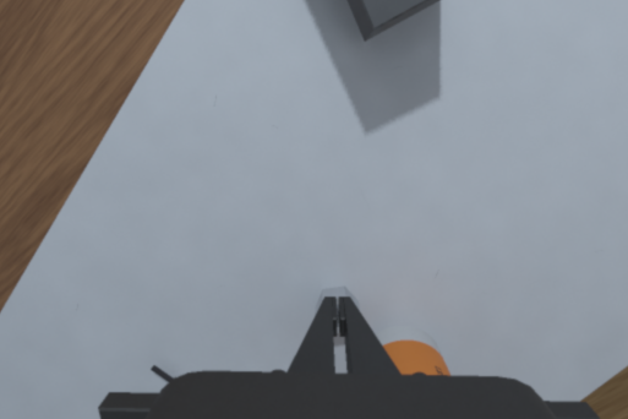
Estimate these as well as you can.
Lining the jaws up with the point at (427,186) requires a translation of 56 mm to the right and 33 mm up.
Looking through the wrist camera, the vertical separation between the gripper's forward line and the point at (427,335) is 71 mm down.
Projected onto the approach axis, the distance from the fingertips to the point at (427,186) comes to 76 mm.
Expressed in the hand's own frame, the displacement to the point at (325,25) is 6 mm to the left, 120 mm up and 75 mm forward.
